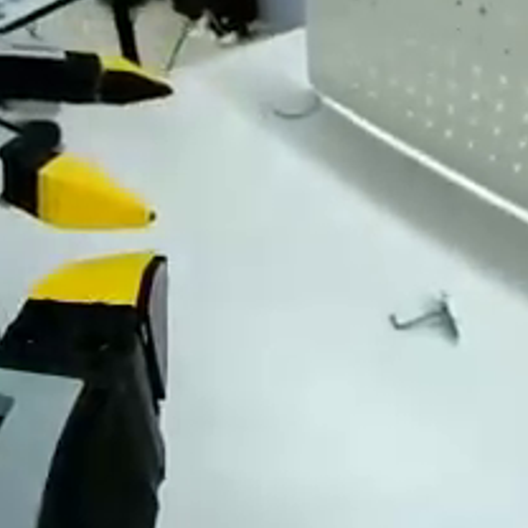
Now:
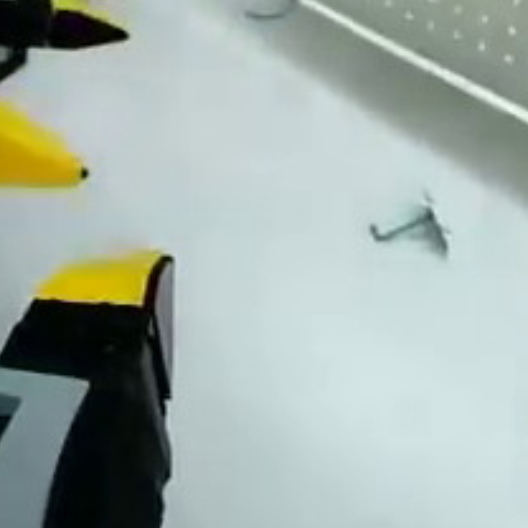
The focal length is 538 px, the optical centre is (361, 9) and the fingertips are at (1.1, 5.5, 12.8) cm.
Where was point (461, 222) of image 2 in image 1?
[473, 313]
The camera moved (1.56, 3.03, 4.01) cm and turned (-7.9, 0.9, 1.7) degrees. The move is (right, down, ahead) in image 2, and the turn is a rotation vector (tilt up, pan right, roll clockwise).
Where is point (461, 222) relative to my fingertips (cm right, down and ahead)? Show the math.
Same point in image 1: (473, 313)
Lens distortion: too large to triangulate
Depth by eye ≈ 32.7 cm
Right of the camera ≈ 6.5 cm
Down from the camera ≈ 13.8 cm
From the fingertips = (right, down, depth) - fingertips = (6.5, 13.8, 32.7) - (1.1, 5.5, 12.8) = (5.4, 8.3, 19.9) cm
Between the fingers? no
